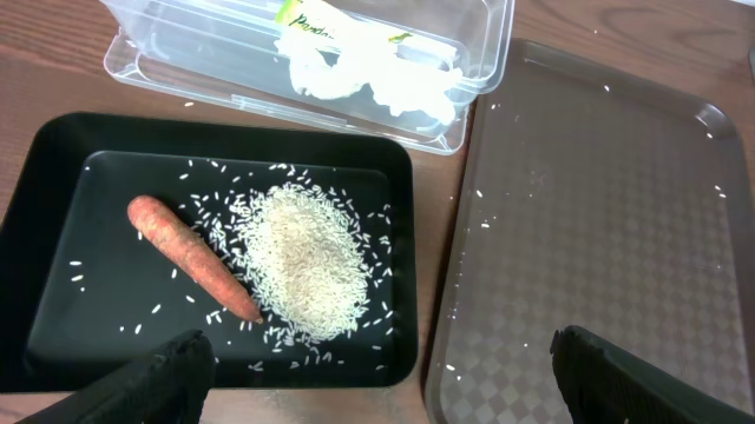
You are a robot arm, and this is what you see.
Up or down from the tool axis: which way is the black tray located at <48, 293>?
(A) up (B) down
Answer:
B
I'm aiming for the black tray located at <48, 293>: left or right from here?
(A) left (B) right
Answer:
A
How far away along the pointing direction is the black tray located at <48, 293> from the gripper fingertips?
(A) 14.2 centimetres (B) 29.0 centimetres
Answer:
A
